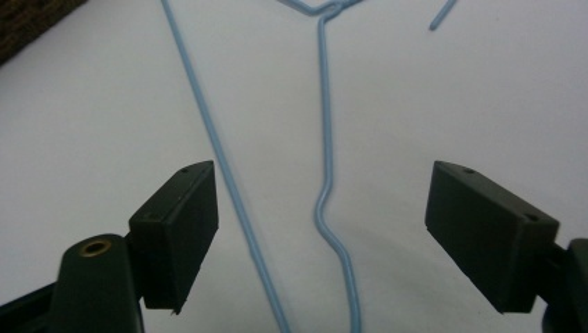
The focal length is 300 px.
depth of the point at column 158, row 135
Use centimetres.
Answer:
about 19.9 centimetres
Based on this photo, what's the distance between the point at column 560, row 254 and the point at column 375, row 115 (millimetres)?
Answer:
about 122 millimetres
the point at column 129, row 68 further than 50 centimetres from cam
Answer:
nope
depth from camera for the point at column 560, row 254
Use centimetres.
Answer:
about 6.6 centimetres
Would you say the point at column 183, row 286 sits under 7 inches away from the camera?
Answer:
yep
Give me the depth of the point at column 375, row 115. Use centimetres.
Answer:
about 17.8 centimetres
